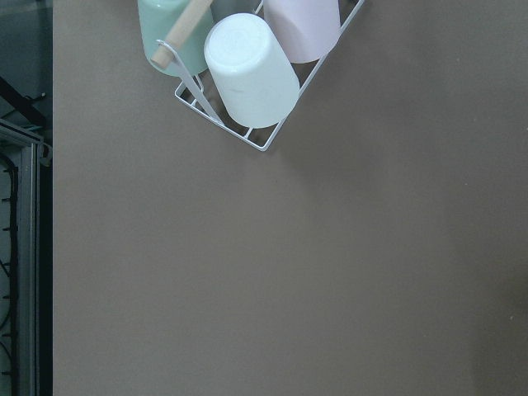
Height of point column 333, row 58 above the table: 0in
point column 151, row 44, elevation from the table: 5in
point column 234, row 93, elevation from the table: 5in
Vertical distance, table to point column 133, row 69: 0in
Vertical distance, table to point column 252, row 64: 6in
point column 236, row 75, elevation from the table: 6in
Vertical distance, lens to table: 17in
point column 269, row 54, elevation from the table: 6in
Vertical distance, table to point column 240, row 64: 6in
